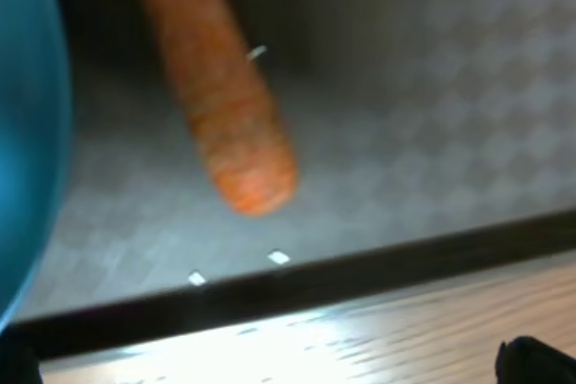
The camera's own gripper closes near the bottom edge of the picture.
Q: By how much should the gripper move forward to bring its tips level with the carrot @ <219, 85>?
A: Estimated 2.8in.
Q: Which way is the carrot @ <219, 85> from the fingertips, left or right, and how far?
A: I'd say 0.5in left.
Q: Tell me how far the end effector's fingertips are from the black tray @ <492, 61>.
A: The black tray @ <492, 61> is 5.6in away.
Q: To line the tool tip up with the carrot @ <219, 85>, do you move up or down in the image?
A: Move up in the image.
